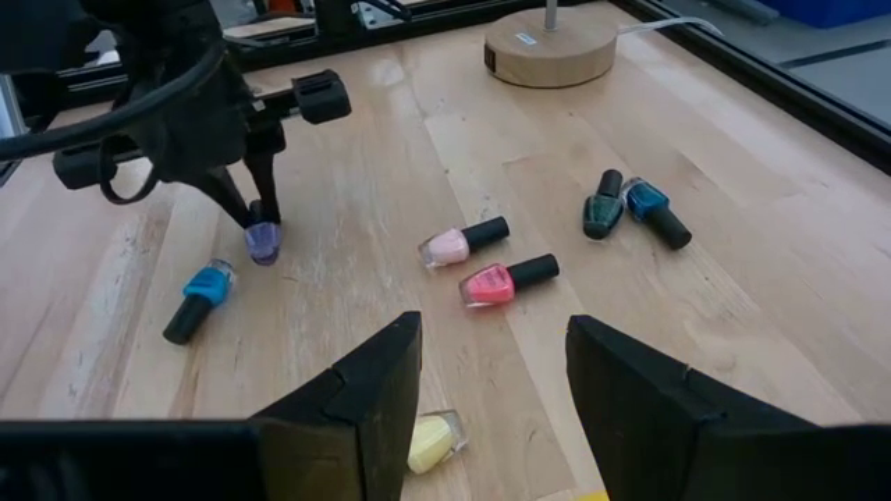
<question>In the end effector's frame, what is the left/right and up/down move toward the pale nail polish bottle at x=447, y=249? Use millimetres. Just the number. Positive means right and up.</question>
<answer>[-11, -47]</answer>
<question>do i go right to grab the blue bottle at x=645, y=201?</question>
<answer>yes</answer>
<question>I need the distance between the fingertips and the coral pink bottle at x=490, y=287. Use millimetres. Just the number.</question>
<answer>163</answer>
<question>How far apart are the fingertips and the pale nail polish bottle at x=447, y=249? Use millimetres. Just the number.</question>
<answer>190</answer>
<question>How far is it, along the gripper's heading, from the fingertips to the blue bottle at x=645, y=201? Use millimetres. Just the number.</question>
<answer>206</answer>
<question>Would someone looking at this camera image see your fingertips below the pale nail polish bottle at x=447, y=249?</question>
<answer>yes</answer>
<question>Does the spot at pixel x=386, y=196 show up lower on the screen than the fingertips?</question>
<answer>no</answer>
